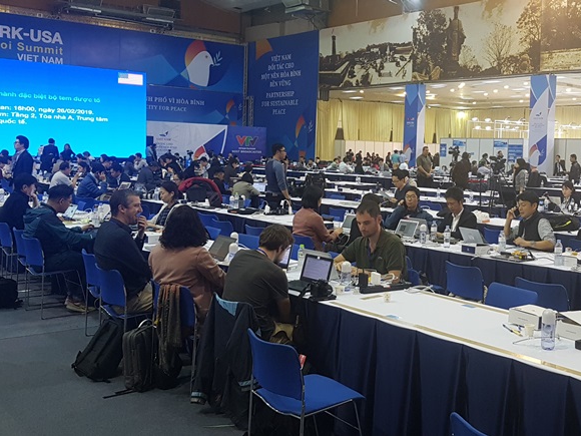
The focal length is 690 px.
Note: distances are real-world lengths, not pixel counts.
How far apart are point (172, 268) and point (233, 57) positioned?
2209cm

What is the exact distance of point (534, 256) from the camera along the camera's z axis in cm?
584

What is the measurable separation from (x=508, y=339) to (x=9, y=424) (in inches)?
106

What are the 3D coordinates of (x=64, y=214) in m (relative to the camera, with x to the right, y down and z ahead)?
(-2.64, -0.04, 8.01)

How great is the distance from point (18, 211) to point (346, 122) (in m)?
22.8

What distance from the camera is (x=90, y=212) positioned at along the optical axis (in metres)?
8.53

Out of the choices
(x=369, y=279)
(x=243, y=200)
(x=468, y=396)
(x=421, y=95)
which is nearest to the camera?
(x=468, y=396)

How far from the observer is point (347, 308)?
369cm

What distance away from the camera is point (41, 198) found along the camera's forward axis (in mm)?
10199

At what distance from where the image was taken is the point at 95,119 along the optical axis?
19.4 meters

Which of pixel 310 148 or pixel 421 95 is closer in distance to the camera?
pixel 421 95

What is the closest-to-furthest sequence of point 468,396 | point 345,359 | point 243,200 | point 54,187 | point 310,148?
point 468,396 < point 345,359 < point 54,187 < point 243,200 < point 310,148

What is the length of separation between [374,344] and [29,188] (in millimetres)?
5158

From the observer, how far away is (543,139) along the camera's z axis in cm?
1697

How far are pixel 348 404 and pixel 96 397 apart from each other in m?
1.67

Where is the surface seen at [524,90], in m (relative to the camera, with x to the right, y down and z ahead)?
(8.07, -4.39, 24.16)

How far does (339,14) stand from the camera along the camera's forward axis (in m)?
22.8

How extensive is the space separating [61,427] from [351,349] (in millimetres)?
1656

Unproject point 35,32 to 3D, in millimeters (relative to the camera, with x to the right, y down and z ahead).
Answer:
(-7807, -5676, 20949)

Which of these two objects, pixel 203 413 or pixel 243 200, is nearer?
pixel 203 413

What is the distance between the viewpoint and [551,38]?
54.5 feet

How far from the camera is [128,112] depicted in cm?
2009

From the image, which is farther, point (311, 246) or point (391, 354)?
point (311, 246)
